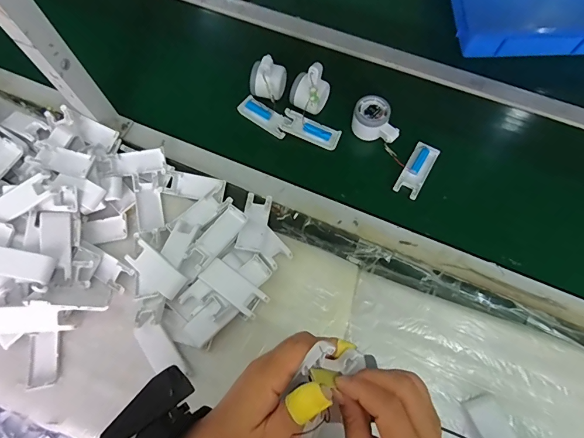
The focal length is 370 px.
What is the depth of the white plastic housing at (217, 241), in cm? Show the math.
Opposite edges: (242, 212), (184, 274)
Physical span: about 12.5 cm
Span in pixels = sqrt((242 - 184)^2 + (274 - 212)^2) = 85 px
Distance from the camera = focal length * physical span / span in pixels = 370 * 12.5 / 85 = 54.4 cm
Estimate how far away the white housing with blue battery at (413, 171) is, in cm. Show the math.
Opposite edges: (436, 148), (410, 199)
Physical span: about 9.5 cm
Span in pixels = sqrt((436 - 410)^2 + (199 - 148)^2) = 57 px
Distance from the camera = focal length * physical span / span in pixels = 370 * 9.5 / 57 = 61.7 cm
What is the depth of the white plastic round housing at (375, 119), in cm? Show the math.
Opposite edges: (351, 129), (398, 129)
Physical span: about 8.1 cm
Span in pixels = 398 - 351 = 47 px
Distance from the camera = focal length * physical span / span in pixels = 370 * 8.1 / 47 = 63.8 cm
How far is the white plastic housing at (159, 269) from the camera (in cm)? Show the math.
Opposite edges: (125, 255), (174, 297)
Physical span: about 9.4 cm
Span in pixels = sqrt((174 - 125)^2 + (297 - 255)^2) = 65 px
Distance from the camera = focal length * physical span / span in pixels = 370 * 9.4 / 65 = 53.5 cm
